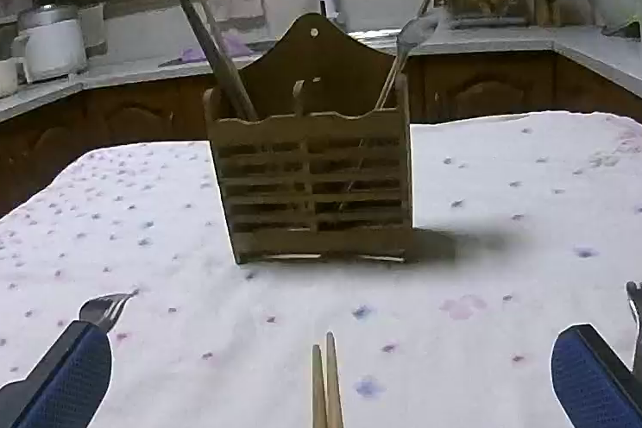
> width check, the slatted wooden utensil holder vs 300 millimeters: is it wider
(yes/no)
no
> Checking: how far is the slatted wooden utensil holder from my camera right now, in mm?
385 millimeters
